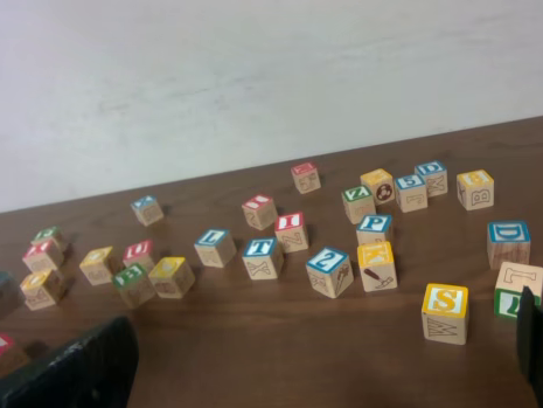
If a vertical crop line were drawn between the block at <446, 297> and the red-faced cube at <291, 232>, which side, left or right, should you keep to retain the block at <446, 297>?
Right
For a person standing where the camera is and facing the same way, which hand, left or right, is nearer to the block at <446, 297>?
Right
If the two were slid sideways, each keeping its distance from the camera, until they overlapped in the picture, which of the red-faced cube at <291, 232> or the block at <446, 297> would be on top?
The block
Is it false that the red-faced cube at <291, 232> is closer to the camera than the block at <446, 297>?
Yes
